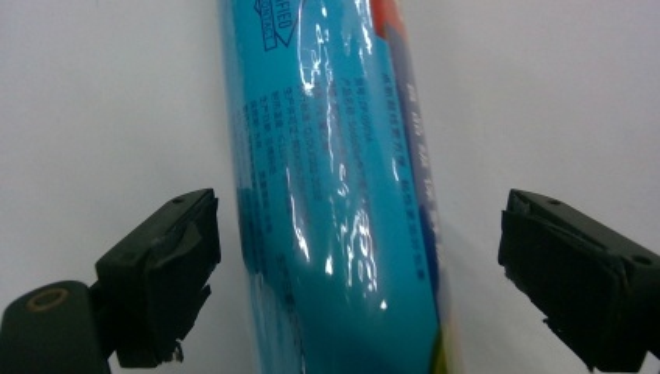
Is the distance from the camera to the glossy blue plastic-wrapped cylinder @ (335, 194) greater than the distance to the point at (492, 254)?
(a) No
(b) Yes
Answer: (a) No
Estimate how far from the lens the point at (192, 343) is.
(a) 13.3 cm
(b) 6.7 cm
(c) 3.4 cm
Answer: (a) 13.3 cm
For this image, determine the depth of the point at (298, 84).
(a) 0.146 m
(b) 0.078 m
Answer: (b) 0.078 m
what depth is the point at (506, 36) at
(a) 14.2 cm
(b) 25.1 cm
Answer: (a) 14.2 cm
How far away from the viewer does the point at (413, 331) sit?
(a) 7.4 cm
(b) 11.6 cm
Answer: (a) 7.4 cm
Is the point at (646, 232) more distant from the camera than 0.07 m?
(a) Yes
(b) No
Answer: (a) Yes
